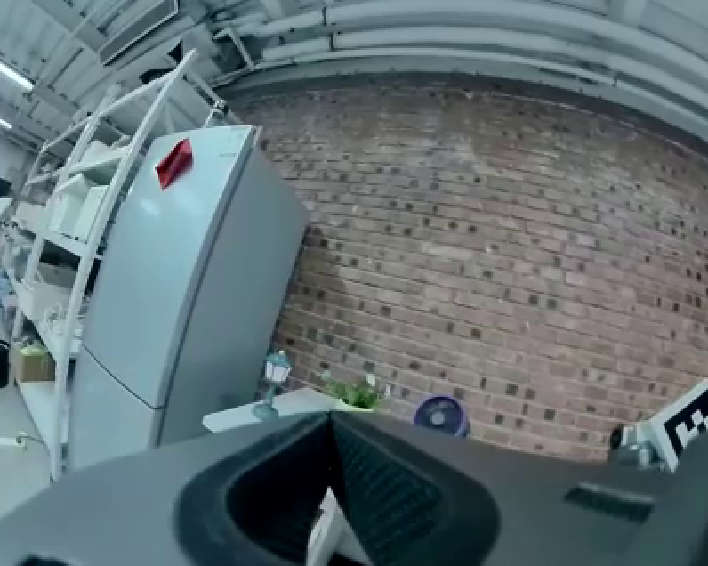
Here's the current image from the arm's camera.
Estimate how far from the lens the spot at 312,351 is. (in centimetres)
It's 112.0 centimetres away.
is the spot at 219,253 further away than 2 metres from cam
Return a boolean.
False
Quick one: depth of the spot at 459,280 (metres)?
Estimated at 1.047 metres.
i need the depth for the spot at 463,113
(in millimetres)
The spot at 463,113 sits about 1207 millimetres away.
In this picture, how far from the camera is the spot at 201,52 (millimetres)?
Approximately 1369 millimetres.
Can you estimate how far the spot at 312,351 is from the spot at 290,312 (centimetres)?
Approximately 20.3 centimetres.
